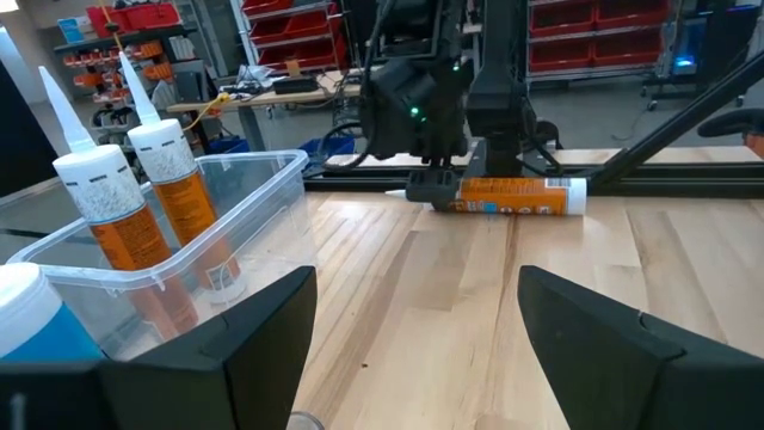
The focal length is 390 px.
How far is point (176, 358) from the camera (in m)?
0.058
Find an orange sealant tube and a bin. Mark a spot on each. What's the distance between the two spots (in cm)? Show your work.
Orange sealant tube: pixel (527, 196), depth ≈ 51.0 cm
Bin: pixel (258, 197), depth ≈ 35.3 cm
Difference across the image ≈ 30.4 cm
Depth difference = 51.0 − 35.3 = 15.7 cm
Straight-line distance = √(difference across the image² + depth difference²) = √(30.4² + 15.7²) = 34.2 cm
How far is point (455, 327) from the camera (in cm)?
38.2
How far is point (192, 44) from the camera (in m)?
2.622
